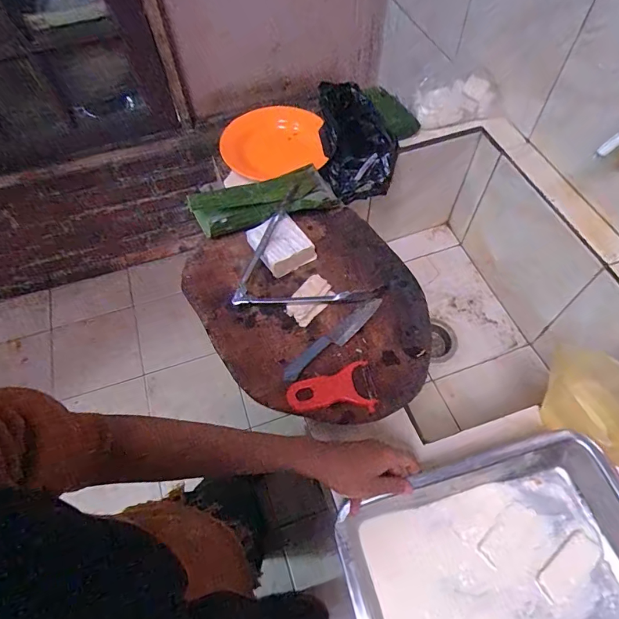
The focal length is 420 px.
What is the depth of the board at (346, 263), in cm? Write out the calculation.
Edge pixels: (184, 296), (425, 297)
True size ≈ 34.8 cm
Size in the image = √((425 − 184)² + (297 − 296)²) = 241 px
Depth = focal length × true size / size in the image = 420 × 34.8 / 241 = 60.6 cm
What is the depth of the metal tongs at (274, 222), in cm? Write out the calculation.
Edge pixels: (236, 288), (386, 288)
True size ≈ 22.5 cm
Size in the image = 386 − 236 = 150 px
Depth = focal length × true size / size in the image = 420 × 22.5 / 150 = 63.0 cm
